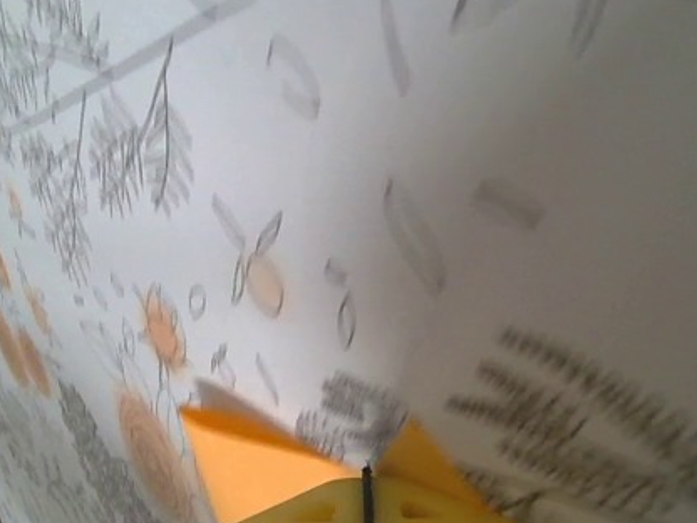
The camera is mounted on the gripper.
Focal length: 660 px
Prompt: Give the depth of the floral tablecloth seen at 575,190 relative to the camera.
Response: 2.2 inches

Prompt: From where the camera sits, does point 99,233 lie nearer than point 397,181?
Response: no

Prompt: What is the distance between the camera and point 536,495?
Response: 2.8 inches

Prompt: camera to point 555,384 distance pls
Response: 2.5 inches

